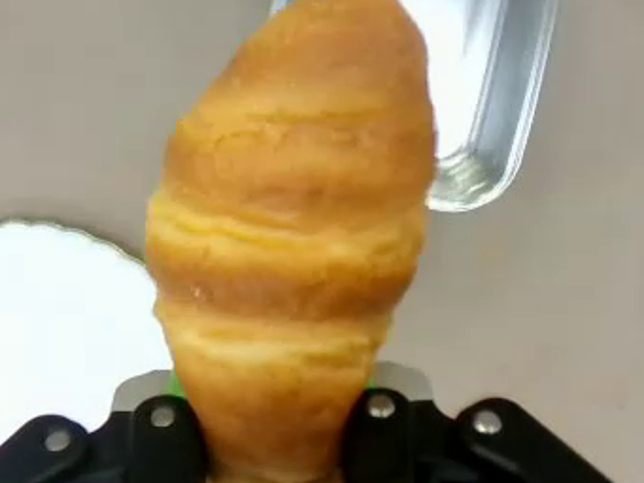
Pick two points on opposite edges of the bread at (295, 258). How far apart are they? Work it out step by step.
True size ≈ 4.4 cm
Opposite edges: (148, 215), (402, 290)
Size in pixels = √((402 − 148)² + (290 − 215)²) = 265 px
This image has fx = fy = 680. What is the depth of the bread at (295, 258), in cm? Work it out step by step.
Distance = focal length × true size ÷ size in pixels = 680 × 4.4 ÷ 265 = 11.3 cm
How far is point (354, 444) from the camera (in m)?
0.10
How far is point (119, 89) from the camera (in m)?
0.37
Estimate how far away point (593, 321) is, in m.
0.37
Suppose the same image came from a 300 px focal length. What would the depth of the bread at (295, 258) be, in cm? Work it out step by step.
Distance = focal length × true size ÷ size in pixels = 300 × 4.4 ÷ 265 = 5.0 cm
